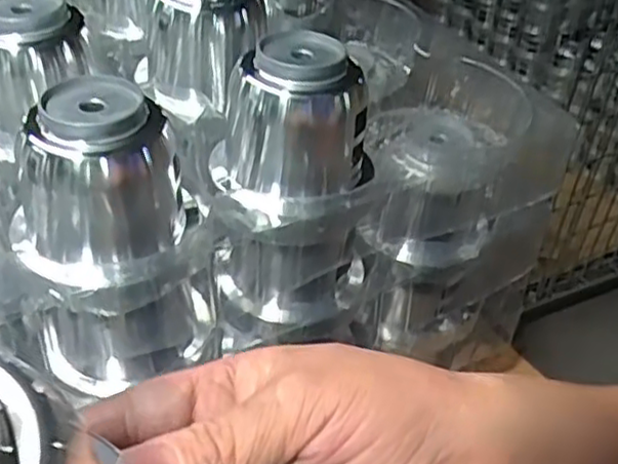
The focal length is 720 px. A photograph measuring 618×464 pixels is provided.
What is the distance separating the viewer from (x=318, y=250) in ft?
1.287

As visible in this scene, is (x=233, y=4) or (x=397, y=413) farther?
(x=233, y=4)

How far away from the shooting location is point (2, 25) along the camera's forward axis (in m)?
0.372

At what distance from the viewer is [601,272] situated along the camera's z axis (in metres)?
1.926

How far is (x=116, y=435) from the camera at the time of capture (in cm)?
21.7

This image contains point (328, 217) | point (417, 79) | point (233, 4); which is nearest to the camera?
point (328, 217)

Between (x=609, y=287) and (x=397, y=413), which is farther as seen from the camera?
(x=609, y=287)

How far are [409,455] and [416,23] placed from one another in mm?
410

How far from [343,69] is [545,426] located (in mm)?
206

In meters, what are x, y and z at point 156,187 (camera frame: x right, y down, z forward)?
(-0.073, -0.021, 0.341)

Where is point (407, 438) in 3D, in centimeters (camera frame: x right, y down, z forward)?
(2.7, 5.8, 20.1)

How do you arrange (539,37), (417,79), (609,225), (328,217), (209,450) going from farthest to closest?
(539,37)
(609,225)
(417,79)
(328,217)
(209,450)

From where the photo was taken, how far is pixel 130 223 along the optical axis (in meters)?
0.336

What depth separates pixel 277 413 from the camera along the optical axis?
194 mm

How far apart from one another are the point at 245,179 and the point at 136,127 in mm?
80

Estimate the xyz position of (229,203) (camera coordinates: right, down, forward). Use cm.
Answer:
(-4.2, -1.5, 37.6)

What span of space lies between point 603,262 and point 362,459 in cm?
189.1

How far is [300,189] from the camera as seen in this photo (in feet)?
1.245

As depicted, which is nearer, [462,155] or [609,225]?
[462,155]

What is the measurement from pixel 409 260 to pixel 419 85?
0.152 metres

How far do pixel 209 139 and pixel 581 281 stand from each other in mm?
1643

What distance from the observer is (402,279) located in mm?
479

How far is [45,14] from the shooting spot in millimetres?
374
